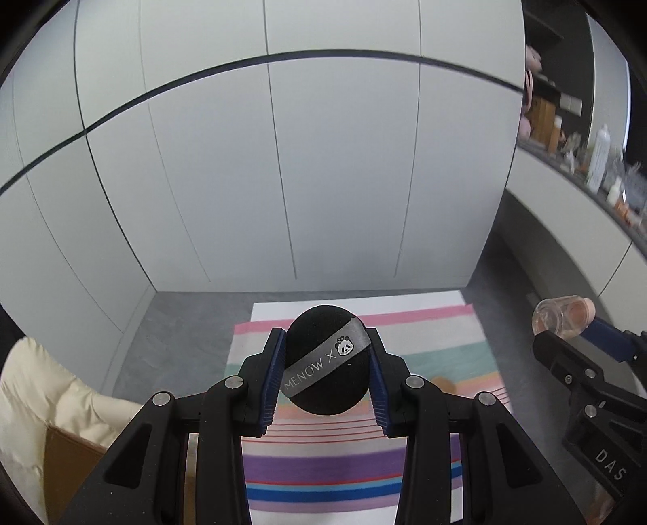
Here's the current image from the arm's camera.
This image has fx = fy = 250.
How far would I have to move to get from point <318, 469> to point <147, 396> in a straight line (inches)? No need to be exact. 36
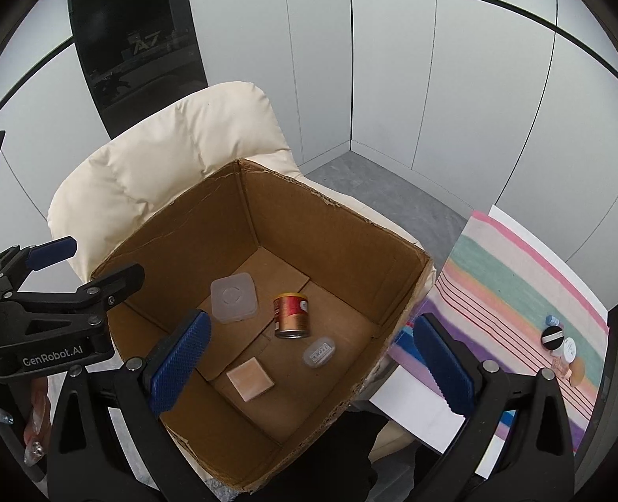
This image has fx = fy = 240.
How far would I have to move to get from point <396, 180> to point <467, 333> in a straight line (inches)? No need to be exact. 41
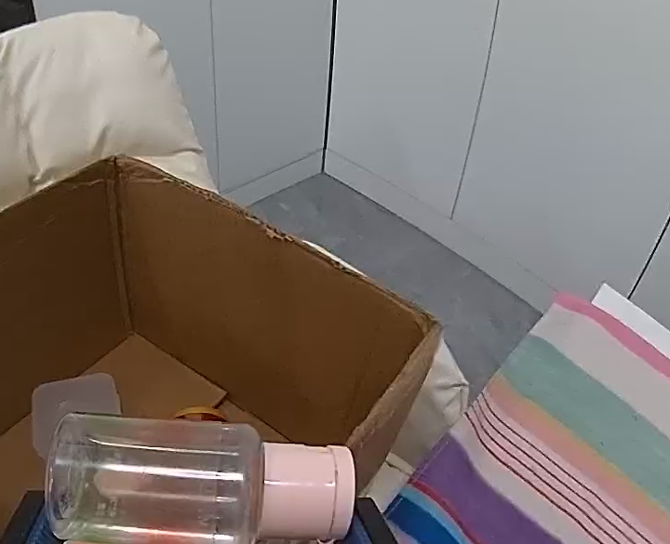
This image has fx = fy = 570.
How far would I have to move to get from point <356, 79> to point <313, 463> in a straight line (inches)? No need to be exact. 54
